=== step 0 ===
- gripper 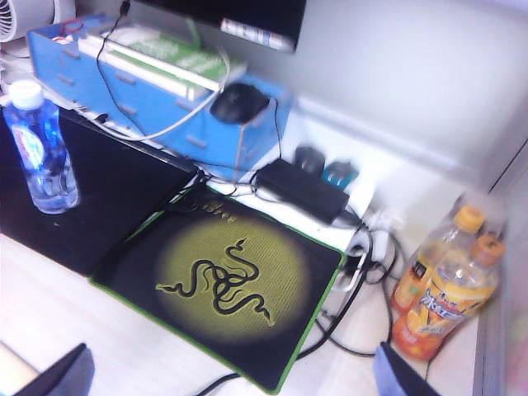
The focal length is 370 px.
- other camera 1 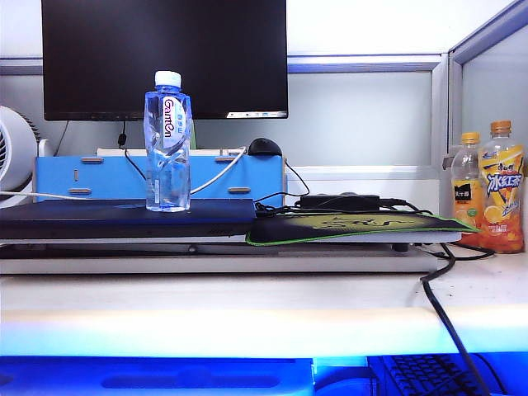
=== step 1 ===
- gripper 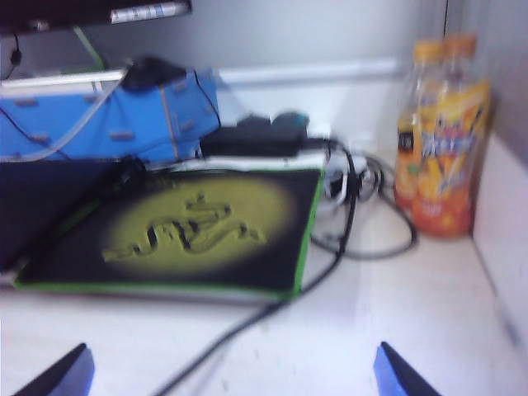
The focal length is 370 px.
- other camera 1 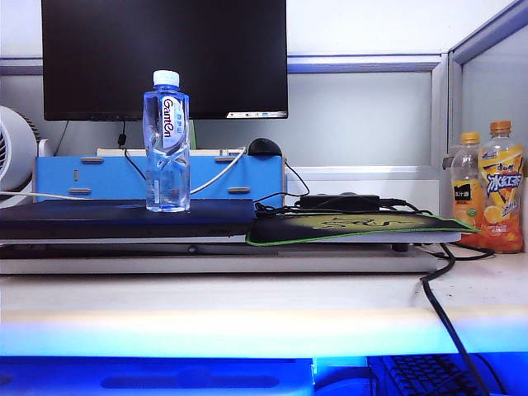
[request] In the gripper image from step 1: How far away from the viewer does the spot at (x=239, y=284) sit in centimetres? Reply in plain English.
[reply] The depth is 31.2 cm.
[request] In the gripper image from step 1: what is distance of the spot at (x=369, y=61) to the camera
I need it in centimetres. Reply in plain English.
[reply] Maybe 66.8 cm.
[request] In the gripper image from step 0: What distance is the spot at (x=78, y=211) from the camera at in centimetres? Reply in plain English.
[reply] It's 53.2 cm away.
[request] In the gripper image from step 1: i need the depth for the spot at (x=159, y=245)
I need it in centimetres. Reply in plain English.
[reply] It's 38.0 cm away.
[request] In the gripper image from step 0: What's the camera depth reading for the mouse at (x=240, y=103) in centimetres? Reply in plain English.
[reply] It's roughly 61.8 cm from the lens.
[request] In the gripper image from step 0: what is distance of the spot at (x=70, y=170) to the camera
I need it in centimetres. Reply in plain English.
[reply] About 49.8 cm from the camera.
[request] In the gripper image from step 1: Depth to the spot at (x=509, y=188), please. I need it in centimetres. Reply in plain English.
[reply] Around 33.8 cm.
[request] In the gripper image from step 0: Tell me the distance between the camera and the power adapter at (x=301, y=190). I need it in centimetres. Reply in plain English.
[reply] Its depth is about 65.0 cm.
